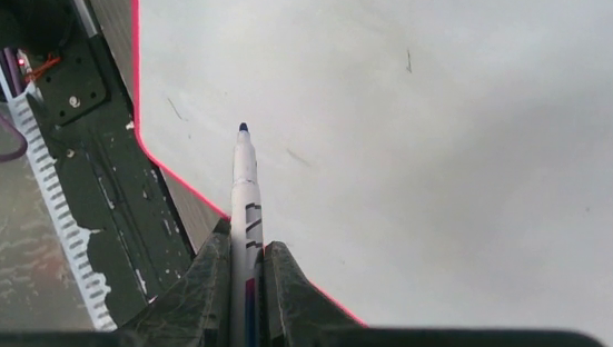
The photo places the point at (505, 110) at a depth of 22 centimetres.
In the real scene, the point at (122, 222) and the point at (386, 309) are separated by 27 centimetres, point to point.
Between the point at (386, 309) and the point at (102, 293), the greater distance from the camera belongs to the point at (102, 293).
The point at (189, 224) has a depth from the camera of 45 centimetres.
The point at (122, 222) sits 46 centimetres from the camera.
